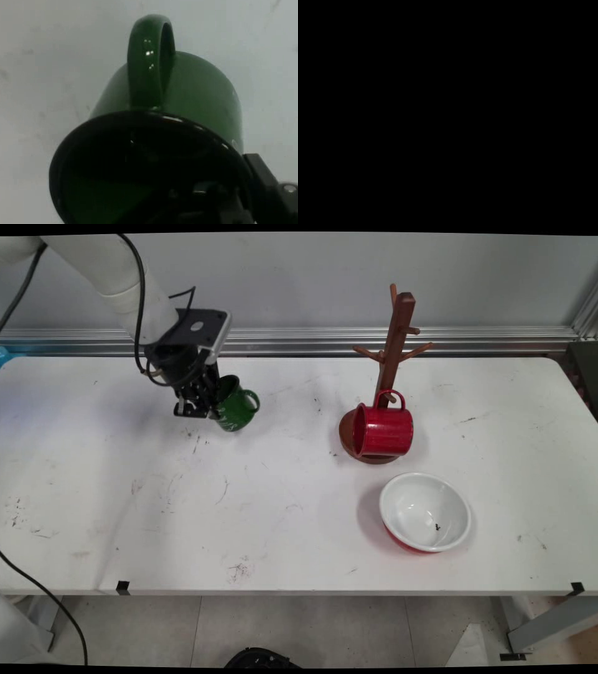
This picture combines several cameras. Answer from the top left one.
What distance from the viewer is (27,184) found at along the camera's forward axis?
33.7cm

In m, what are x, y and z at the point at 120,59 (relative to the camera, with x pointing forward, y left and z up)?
(0.308, 0.021, 0.038)

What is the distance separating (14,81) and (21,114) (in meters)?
0.026

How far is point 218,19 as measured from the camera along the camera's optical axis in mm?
289

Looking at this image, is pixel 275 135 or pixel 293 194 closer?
pixel 293 194

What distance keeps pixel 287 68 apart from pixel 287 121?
1.44 inches

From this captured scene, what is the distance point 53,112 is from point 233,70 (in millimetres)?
138

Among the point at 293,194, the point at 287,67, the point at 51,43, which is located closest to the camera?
the point at 293,194

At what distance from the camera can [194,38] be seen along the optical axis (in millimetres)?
295

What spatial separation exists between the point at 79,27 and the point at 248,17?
0.396ft

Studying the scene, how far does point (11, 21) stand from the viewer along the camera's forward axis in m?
0.322

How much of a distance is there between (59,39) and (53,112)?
55 millimetres

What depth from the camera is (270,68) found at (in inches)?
11.25

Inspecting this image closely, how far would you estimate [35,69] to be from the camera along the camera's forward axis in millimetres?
323

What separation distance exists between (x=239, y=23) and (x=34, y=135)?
173 millimetres

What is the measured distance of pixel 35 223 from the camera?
1.116ft

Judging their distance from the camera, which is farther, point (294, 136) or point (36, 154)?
point (36, 154)

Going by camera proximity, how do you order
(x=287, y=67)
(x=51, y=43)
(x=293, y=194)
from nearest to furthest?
(x=293, y=194) → (x=287, y=67) → (x=51, y=43)

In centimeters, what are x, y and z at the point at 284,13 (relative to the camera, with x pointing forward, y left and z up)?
(27.9, -9.0, 6.6)

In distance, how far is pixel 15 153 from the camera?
336 mm

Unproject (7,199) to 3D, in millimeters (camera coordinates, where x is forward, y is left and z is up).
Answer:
(343, 109, -68)

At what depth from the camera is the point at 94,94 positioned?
1.034ft

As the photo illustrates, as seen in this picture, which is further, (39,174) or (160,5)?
(39,174)
